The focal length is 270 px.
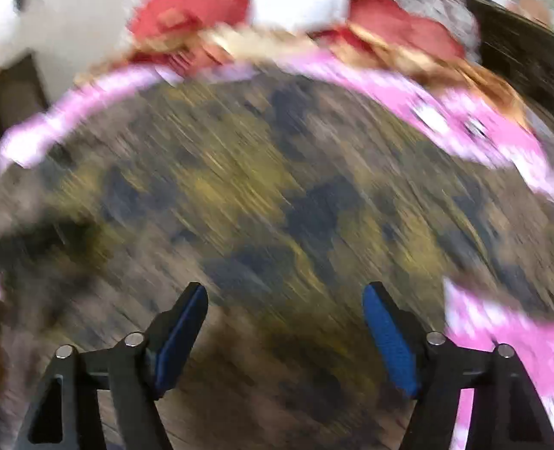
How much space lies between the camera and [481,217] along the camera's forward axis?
0.17 m

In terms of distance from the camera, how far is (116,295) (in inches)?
6.67

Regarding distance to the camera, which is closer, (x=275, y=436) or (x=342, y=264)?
(x=275, y=436)

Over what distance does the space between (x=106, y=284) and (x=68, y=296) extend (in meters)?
0.05

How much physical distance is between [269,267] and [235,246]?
29 millimetres

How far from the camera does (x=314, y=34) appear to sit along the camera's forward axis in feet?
1.22

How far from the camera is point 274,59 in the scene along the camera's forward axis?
1.059ft

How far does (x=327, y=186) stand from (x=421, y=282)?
99 mm

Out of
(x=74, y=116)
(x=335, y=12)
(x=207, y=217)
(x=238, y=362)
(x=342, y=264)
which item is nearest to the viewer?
(x=238, y=362)

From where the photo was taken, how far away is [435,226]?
17.2 centimetres

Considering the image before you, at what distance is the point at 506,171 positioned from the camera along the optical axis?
183mm

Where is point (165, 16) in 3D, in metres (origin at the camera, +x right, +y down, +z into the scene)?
(-0.362, -0.650, 0.582)

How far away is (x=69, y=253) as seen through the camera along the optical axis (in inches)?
7.23

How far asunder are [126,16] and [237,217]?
54.32 inches

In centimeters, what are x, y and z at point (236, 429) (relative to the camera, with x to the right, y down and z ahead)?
(-2.4, 11.7, 11.6)

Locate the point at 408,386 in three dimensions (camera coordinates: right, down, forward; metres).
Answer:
(0.038, 0.048, 0.060)

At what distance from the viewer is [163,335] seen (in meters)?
0.08

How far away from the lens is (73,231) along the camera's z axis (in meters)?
0.19

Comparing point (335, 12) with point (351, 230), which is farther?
point (335, 12)

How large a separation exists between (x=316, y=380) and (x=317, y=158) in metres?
0.16

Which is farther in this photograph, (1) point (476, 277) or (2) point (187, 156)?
(2) point (187, 156)

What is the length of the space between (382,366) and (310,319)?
2.14 inches

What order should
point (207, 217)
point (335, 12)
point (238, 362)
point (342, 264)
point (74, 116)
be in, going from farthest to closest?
point (335, 12)
point (74, 116)
point (207, 217)
point (342, 264)
point (238, 362)
